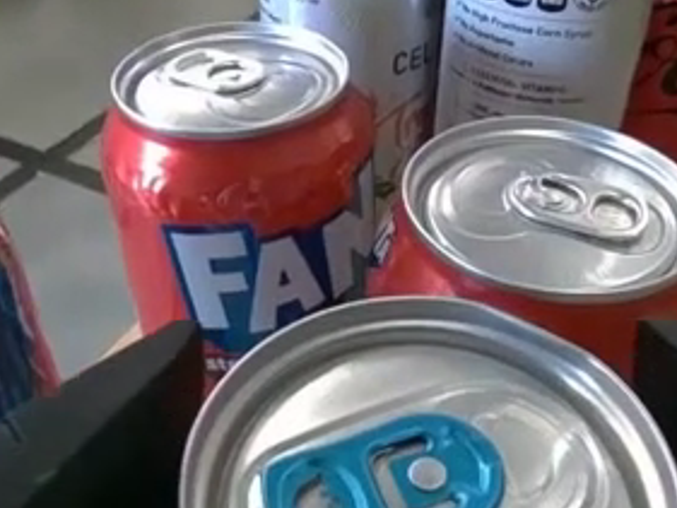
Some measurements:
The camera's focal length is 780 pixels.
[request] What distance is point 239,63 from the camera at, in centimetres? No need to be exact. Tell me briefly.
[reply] Point 239,63 has a depth from the camera of 19 cm.
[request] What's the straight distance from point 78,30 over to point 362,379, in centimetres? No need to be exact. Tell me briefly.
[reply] The 3D distance between point 78,30 and point 362,379 comes to 292 cm.
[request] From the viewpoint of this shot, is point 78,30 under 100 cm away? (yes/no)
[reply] no
